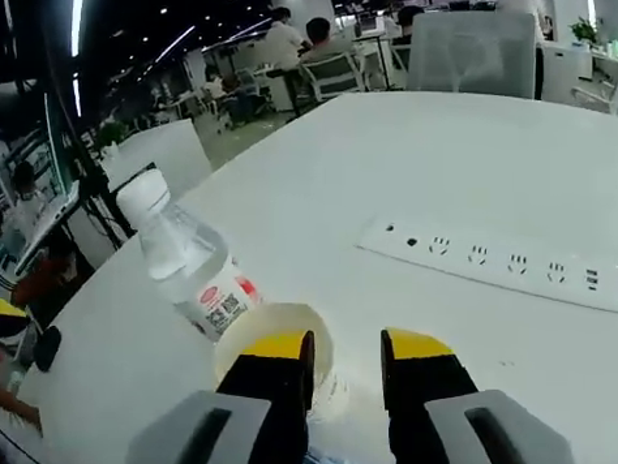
What depth would a depth sensor at the camera report for point x=232, y=77? (in cm) That's 435 cm.
Is point x=155, y=117 more remote from the camera than point x=218, y=154? Reply YES or NO. YES
between point x=433, y=94 and point x=295, y=338 which is further from camera It would be point x=433, y=94.
